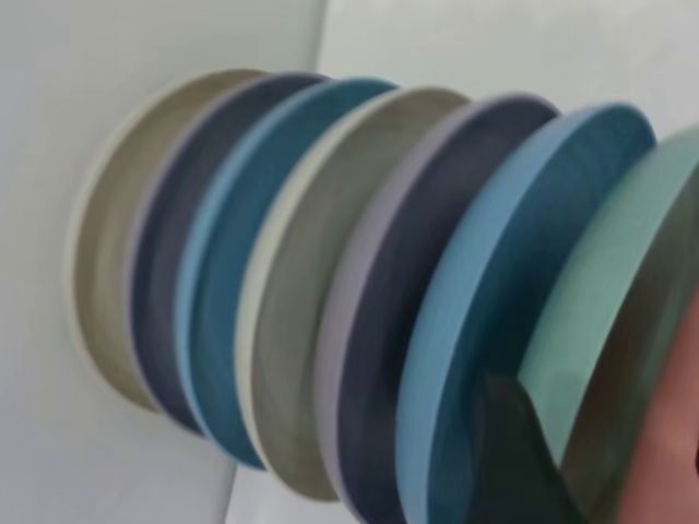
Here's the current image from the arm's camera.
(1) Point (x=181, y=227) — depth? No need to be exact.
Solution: 28 cm
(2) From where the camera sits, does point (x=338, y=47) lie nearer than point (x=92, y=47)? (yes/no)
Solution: no
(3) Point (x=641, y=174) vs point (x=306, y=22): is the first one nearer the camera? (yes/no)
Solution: yes
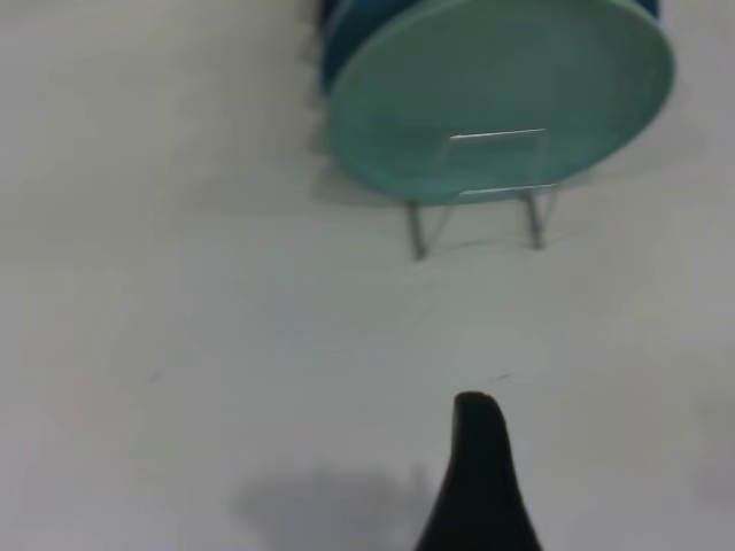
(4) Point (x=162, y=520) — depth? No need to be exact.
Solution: 45 cm
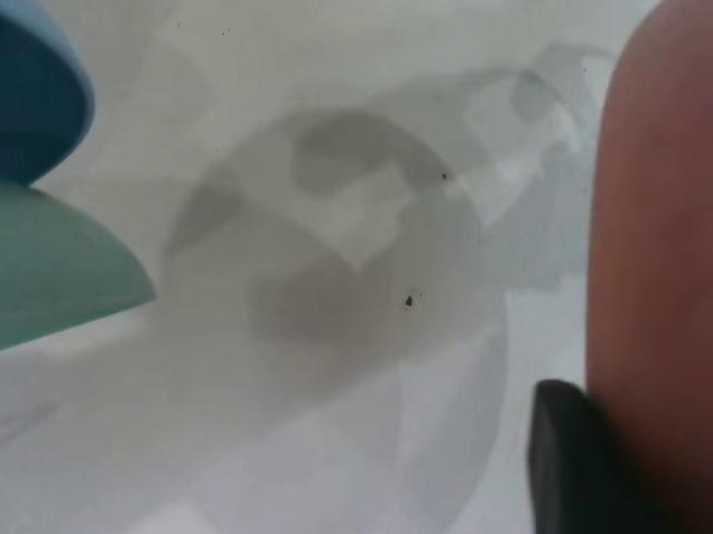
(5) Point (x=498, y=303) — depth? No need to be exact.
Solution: 36 cm
